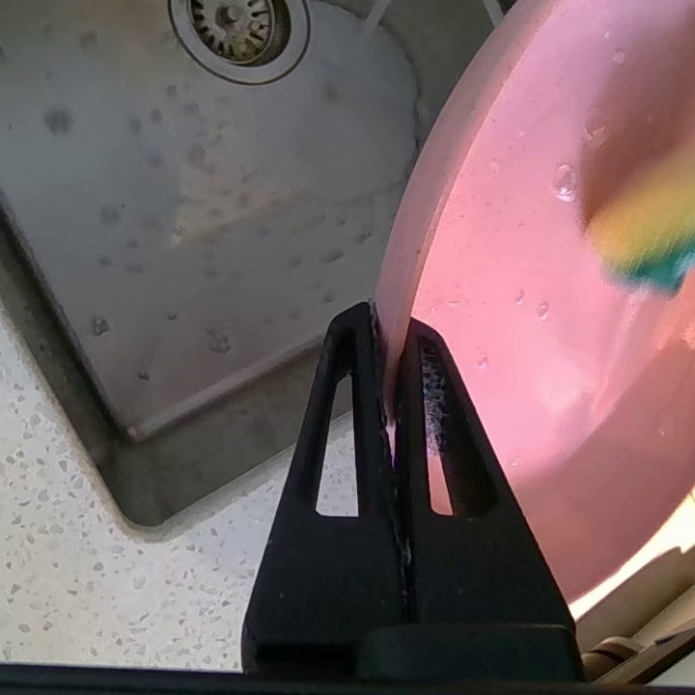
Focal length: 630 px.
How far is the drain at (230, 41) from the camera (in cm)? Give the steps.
True span ≈ 10.9 cm
Endpoints: (180, 41), (307, 41)
Apparent span = 307 - 180 = 127 px
Depth = focal length * true span / apparent span = 630 * 10.9 / 127 = 54.1 cm
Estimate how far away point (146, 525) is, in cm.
26.3
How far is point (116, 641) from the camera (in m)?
0.26
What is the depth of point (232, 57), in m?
0.51
